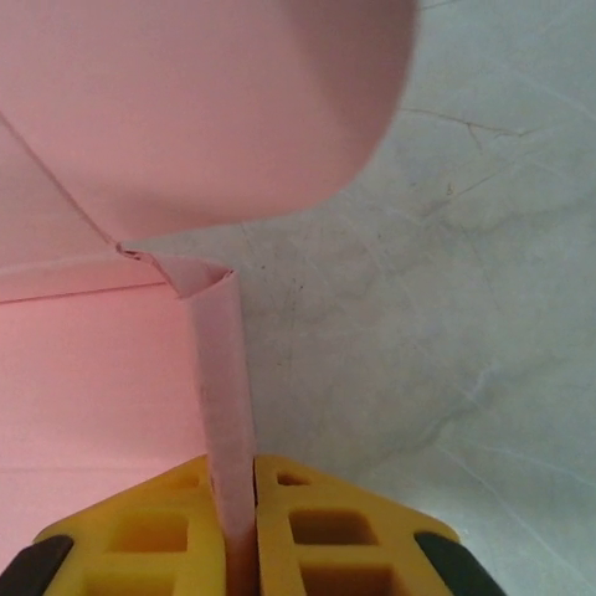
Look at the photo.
What's the approach-axis offset to the curved pink sheet seen at column 154, row 112 from the fingertips? A rough figure will do. Tell me briefly.
Around 4cm to go.
Horizontally speaking, is the curved pink sheet seen at column 154, row 112 right of the tool tip? (Y/N)
N
I want to point straight at the curved pink sheet seen at column 154, row 112. In my camera view, up or down? Tell me briefly.
Up.
